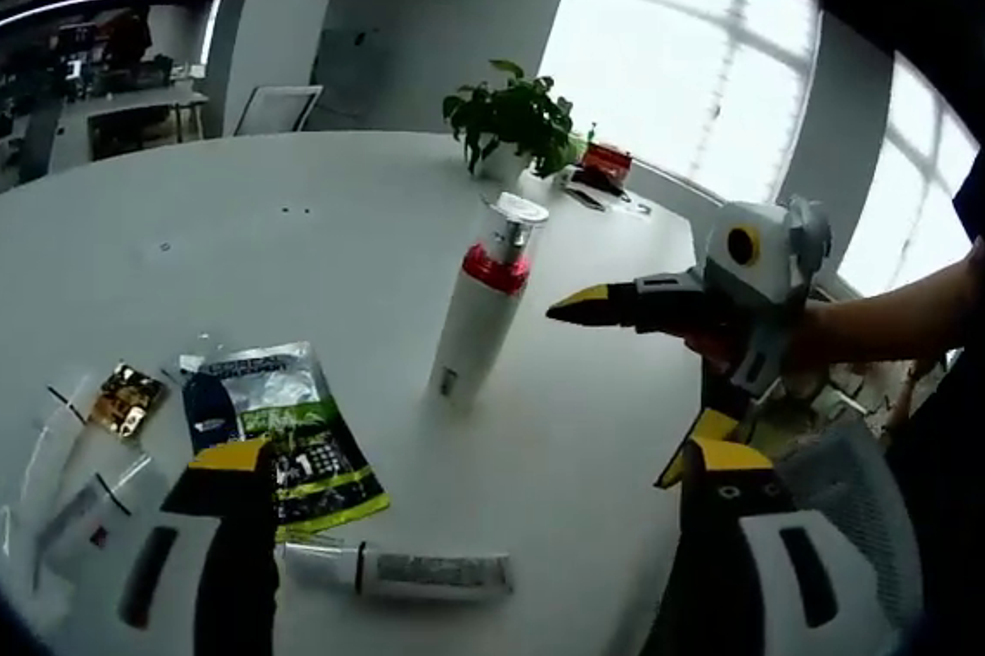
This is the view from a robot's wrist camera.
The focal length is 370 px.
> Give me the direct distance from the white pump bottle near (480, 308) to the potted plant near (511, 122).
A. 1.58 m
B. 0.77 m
B.
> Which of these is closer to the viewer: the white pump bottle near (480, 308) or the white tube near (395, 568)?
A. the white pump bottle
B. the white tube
B.
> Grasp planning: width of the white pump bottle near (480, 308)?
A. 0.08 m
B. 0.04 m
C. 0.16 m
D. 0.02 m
B.
